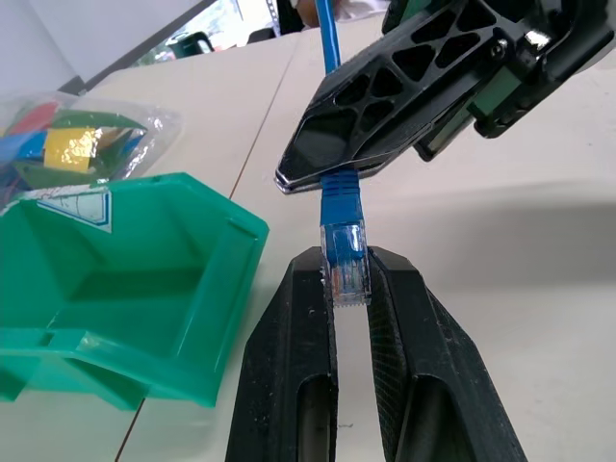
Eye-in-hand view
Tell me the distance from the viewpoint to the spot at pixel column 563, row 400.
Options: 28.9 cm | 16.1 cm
16.1 cm

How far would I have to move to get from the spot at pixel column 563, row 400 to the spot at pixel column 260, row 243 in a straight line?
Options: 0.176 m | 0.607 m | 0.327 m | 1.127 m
0.176 m

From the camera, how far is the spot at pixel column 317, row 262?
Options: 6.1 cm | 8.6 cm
8.6 cm

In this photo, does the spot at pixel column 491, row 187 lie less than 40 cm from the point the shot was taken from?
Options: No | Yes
Yes

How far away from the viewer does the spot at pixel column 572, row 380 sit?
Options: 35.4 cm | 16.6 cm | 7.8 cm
16.6 cm

